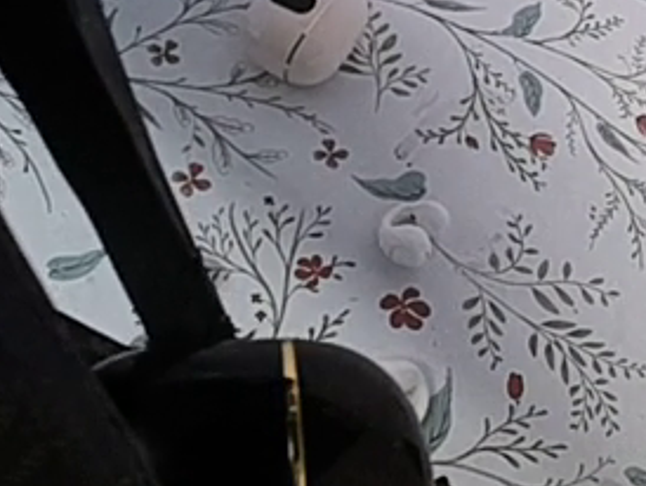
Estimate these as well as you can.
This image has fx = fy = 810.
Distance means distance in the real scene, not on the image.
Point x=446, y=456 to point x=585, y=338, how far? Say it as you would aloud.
Seven centimetres
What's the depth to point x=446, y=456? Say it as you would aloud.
Twenty-six centimetres
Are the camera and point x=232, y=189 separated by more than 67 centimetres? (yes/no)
No
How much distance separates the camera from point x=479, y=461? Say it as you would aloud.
Twenty-six centimetres
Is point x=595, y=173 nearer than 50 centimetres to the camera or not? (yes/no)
Yes
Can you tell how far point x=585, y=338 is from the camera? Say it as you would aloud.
Twenty-nine centimetres
